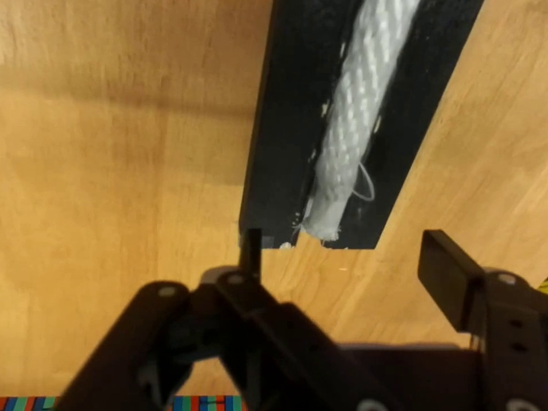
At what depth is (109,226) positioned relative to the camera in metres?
0.249

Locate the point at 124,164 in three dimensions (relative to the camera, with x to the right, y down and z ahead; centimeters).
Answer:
(-8.0, -2.2, 22.4)

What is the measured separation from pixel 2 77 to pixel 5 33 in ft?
0.068

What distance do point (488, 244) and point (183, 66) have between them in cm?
24.2

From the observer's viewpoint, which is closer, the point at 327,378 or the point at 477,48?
the point at 327,378

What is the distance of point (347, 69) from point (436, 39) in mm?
31

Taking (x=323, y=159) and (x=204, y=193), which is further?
(x=204, y=193)

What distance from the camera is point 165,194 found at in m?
0.240

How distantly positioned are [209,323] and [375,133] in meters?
0.097

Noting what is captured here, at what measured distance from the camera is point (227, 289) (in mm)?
116

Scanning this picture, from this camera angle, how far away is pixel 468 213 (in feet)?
0.922

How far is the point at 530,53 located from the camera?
0.215m

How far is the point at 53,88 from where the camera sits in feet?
0.638

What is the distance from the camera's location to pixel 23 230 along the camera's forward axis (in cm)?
24.3

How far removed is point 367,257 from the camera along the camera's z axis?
0.295 m

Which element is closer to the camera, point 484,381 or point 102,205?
point 484,381

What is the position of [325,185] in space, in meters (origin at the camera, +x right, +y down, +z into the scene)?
(0.021, -0.008, 0.173)

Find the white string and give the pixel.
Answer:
(355, 117)
